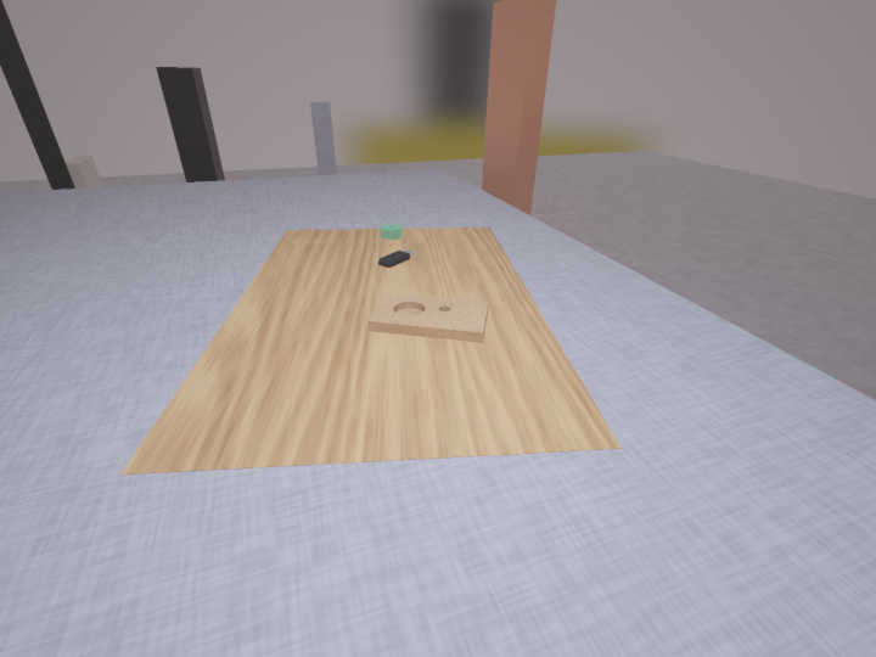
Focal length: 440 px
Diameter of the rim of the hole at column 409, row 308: 2.9 centimetres
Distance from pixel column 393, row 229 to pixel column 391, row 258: 9.3 centimetres
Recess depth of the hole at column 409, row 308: 0.7 centimetres
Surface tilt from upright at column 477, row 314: 90°
